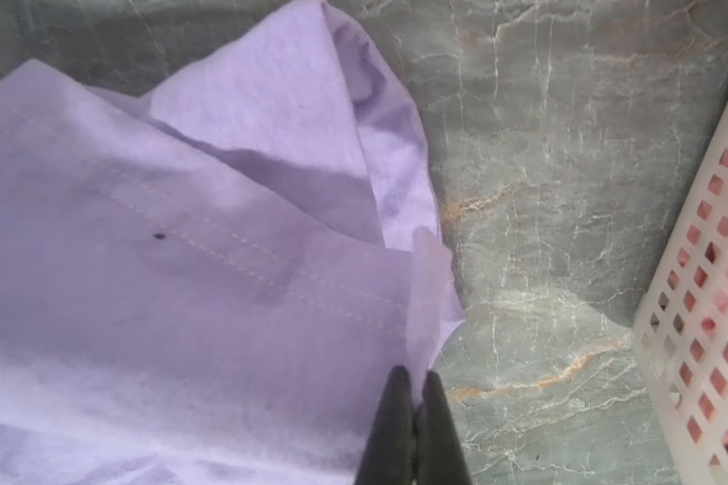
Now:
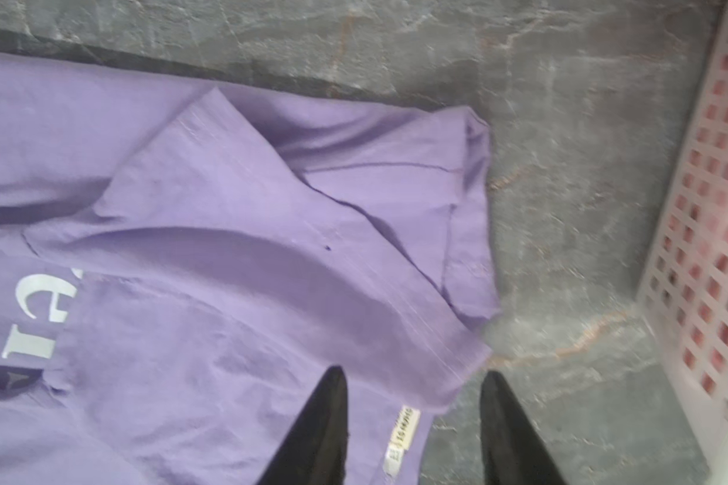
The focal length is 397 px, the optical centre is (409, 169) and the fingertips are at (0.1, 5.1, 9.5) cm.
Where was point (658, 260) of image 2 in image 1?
[661, 296]
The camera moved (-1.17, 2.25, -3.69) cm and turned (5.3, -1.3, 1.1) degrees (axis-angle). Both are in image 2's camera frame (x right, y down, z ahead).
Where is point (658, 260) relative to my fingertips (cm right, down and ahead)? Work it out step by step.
In image 1: (661, 296)
Lens distortion: small
Corrected for the turn = (661, 296) rotated by (-5.3, 1.3, -1.1) degrees = (686, 335)
Parallax in y = 335 − 260 = 75 px
Pixels from centre = 335 − 169 = 166 px
Depth = (focal length × move down − pixels from centre × move ahead) / parallax = (397 × 2.25 − 166 × (-3.69)) / 75 = (893.25 − (-612.54)) / 75 = 1505.79 / 75 = 20.1 cm
Right of the camera ≈ 12.6 cm
Down from the camera ≈ 4.3 cm
Offset = (right, down, depth) − fingertips = (12.6, 4.3, 20.1) − (0.1, 5.1, 9.5) = (12.5, -0.8, 10.6) cm
Between the fingers? no
